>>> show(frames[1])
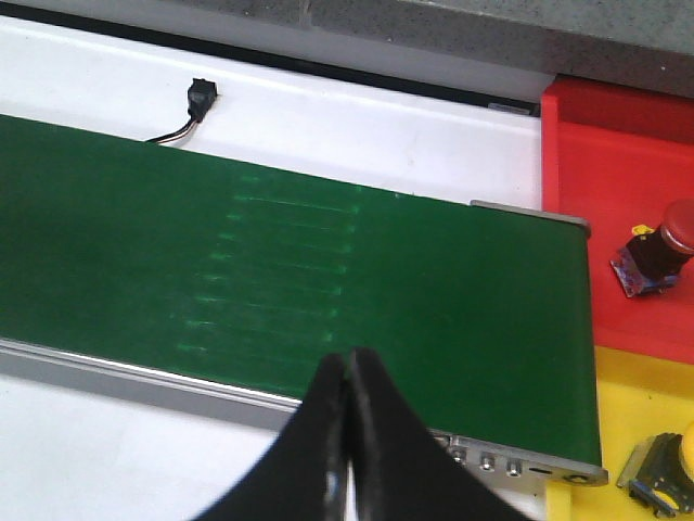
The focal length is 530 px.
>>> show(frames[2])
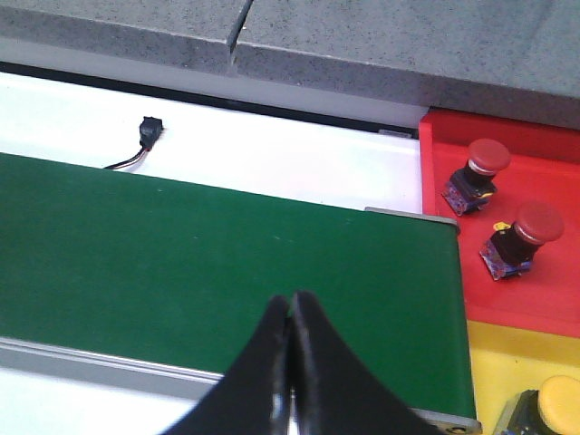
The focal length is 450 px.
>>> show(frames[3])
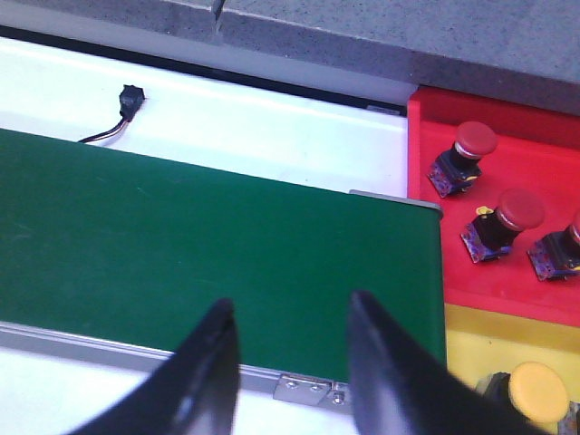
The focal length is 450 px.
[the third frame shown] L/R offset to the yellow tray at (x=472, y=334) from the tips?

Right 15.2 centimetres.

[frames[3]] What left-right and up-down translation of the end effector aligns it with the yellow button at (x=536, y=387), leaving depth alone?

Right 15.5 centimetres, down 13.8 centimetres.

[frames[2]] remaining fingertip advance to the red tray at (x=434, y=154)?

40.0 centimetres.

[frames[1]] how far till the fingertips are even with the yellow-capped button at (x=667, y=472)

13.7 centimetres.

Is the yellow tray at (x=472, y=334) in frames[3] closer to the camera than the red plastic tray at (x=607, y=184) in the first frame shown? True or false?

True.

